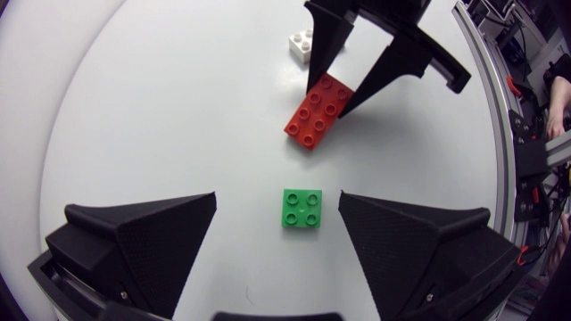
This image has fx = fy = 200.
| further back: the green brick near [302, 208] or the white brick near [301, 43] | The white brick |
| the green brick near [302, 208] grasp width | 3.1cm |
